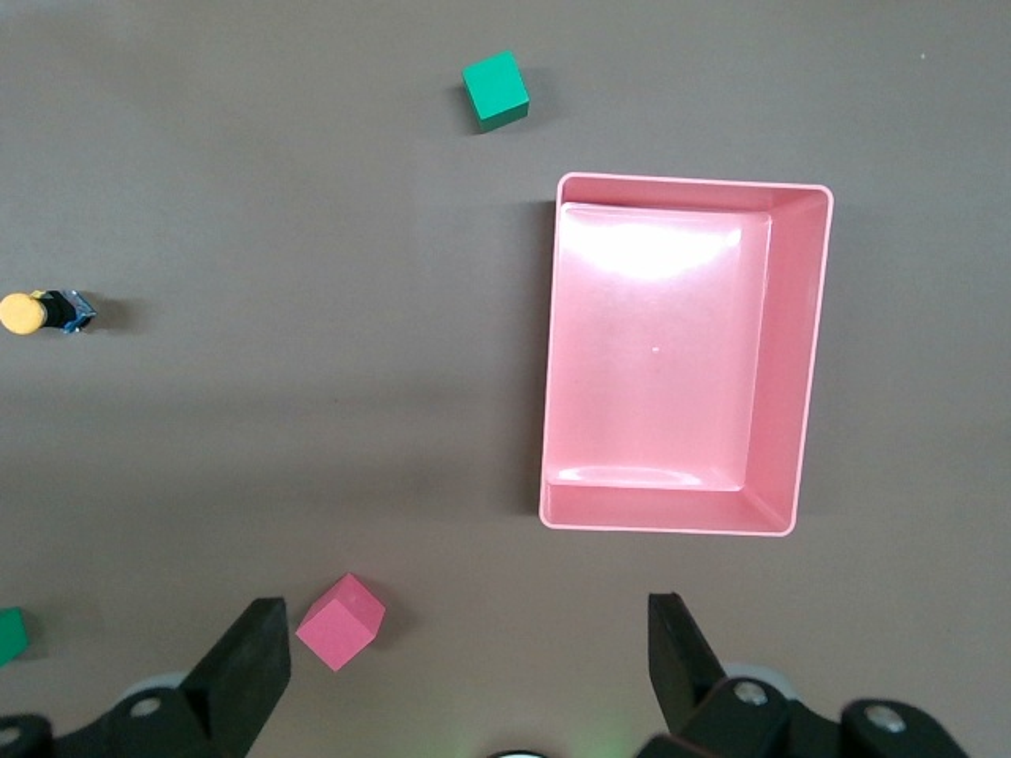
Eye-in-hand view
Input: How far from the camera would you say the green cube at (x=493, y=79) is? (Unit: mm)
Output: 557
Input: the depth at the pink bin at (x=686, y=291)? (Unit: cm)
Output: 63.4
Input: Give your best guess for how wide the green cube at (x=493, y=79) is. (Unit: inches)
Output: 1.9
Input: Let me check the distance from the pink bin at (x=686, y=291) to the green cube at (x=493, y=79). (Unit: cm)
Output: 28.0
